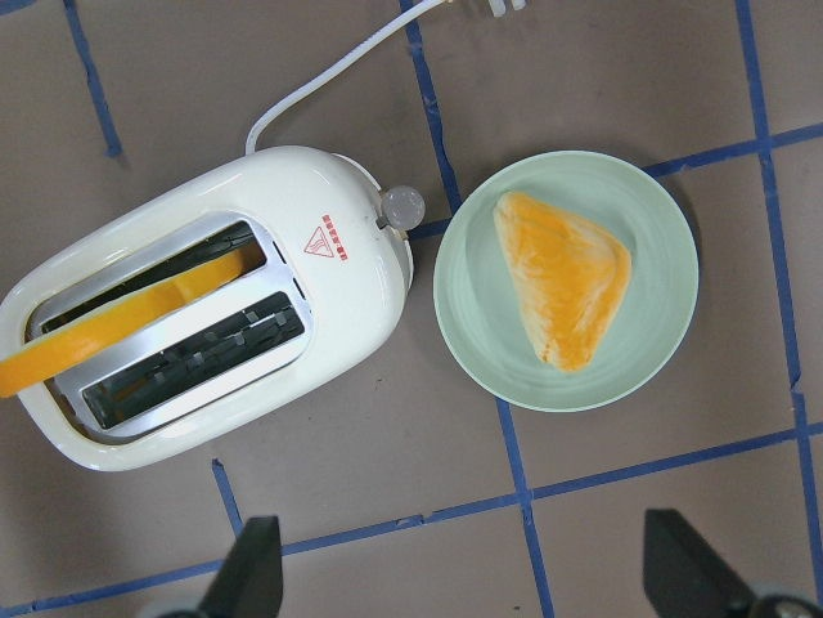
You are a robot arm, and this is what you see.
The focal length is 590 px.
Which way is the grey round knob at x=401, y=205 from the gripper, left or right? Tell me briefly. Going by the photo, left.
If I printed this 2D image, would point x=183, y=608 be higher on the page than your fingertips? No.
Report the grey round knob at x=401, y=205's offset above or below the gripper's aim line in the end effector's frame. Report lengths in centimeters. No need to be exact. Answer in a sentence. Go 10 cm up.
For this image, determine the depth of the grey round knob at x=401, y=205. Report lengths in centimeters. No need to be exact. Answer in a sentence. The depth is 33 cm.
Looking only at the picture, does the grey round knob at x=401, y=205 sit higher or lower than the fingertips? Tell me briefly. The grey round knob at x=401, y=205 is higher in the picture.
